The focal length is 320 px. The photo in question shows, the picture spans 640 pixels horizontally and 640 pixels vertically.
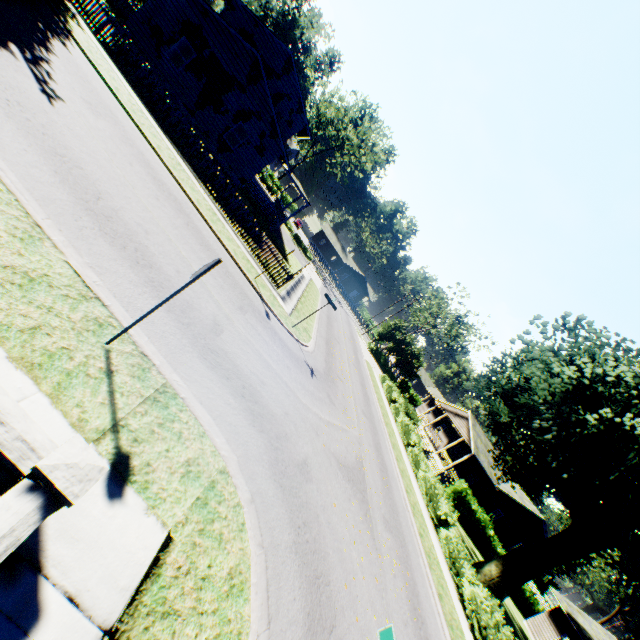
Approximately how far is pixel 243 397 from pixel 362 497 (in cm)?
640

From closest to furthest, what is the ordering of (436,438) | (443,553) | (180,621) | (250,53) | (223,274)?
(180,621), (223,274), (443,553), (250,53), (436,438)

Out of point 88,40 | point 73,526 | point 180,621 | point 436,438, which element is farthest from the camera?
point 436,438

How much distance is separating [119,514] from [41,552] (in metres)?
0.84

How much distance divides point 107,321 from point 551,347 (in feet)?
74.6

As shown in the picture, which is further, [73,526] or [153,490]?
[153,490]

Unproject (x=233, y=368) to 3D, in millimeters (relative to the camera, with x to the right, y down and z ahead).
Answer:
(-2293, 1286, 8484)

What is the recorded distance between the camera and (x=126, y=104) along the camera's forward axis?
520 inches

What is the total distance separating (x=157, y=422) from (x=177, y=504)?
4.12ft

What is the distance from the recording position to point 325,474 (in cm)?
966

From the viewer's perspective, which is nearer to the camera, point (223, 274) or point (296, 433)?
point (296, 433)

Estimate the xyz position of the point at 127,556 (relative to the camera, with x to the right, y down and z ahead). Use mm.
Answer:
(-2168, 2663, 3604)

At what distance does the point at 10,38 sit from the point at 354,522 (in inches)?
631

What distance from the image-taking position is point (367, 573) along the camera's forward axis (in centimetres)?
842

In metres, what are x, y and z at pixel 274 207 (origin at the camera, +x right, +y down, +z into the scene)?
(-5.29, -13.08, 37.22)

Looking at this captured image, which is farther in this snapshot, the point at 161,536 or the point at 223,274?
the point at 223,274

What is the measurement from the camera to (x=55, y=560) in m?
3.04

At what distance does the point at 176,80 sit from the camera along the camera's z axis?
64.3ft

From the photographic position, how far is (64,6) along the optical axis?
531 inches

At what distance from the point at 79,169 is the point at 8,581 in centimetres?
805

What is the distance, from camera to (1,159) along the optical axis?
5.55 meters

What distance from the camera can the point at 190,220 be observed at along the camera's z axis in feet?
40.1

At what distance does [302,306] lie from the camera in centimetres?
2166
